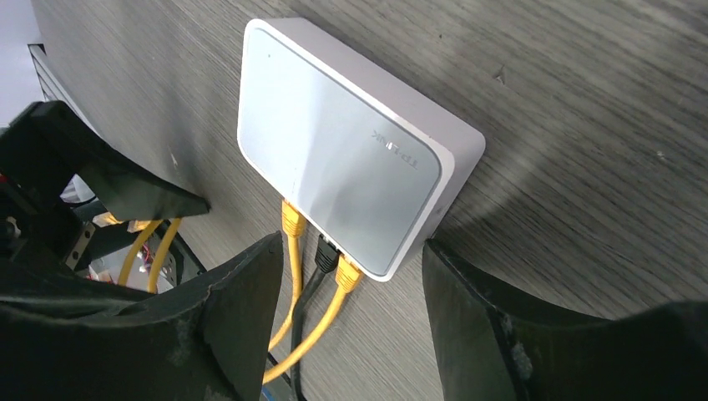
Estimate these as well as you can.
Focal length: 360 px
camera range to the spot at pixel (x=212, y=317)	7.9 centimeters.
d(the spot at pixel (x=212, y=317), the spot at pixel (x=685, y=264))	12.0 centimeters.
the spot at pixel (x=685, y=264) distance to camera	9.4 centimeters.
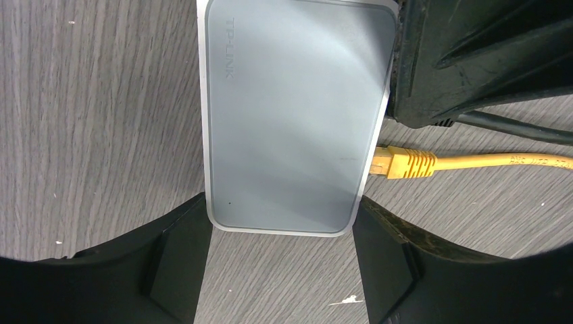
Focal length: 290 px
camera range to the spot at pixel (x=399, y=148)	13.3 centimeters.
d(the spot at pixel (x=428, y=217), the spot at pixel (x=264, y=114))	11.7 centimeters.
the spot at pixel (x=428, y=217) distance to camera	16.6 centimeters.
